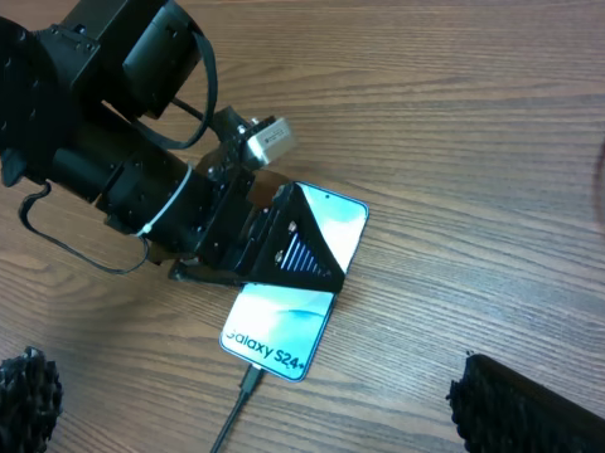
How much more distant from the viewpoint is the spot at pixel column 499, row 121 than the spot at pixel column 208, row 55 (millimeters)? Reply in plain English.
That's about 117 mm.
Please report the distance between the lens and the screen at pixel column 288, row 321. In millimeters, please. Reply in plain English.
About 340 mm.
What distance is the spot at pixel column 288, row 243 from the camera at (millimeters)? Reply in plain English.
I'd estimate 254 mm.
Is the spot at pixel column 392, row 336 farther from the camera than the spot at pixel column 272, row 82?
No.
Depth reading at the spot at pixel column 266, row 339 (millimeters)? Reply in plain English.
I'd estimate 337 mm.
